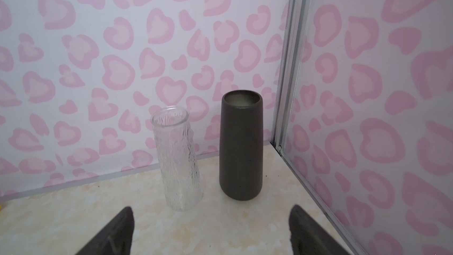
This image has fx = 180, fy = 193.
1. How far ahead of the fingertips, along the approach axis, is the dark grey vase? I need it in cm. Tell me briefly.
Looks like 20 centimeters.
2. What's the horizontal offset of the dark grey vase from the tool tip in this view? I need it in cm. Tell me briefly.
Roughly 6 centimeters to the right.
